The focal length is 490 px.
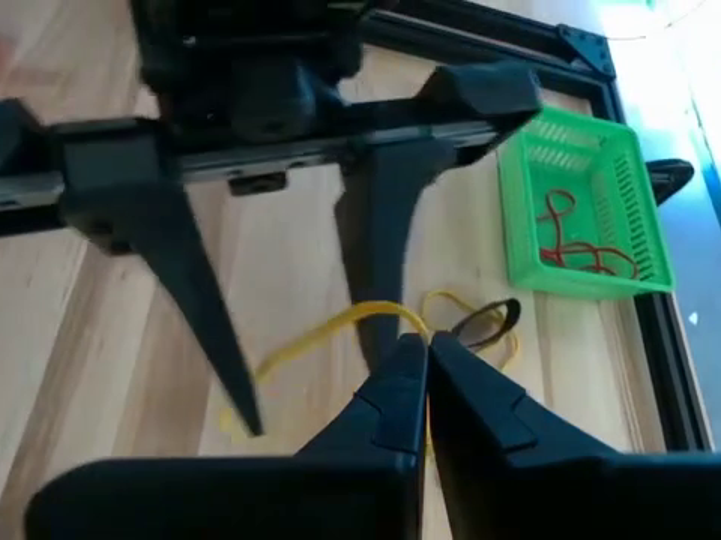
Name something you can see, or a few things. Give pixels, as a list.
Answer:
- yellow rubber band (329, 326)

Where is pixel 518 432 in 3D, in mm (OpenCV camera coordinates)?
(21, 21, 62)

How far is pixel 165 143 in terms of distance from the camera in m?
0.137

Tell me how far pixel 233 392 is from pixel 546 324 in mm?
283

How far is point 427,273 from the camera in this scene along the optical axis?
1.169 ft

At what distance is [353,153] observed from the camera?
0.155 meters

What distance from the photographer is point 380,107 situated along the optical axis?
0.156 m

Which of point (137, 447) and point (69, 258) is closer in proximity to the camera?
point (137, 447)

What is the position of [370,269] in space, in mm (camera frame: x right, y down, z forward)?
(3, 0, 151)

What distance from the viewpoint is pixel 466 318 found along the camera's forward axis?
1.100 feet

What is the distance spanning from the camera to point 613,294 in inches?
13.98

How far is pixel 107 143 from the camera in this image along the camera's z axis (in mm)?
125

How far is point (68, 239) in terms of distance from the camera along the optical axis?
0.309 meters

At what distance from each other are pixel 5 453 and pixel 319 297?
18.6cm

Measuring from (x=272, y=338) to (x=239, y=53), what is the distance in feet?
0.672

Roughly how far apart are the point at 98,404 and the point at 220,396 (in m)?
0.064

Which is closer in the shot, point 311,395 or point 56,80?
point 311,395

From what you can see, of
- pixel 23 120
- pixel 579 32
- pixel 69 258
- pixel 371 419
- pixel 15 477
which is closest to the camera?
pixel 371 419
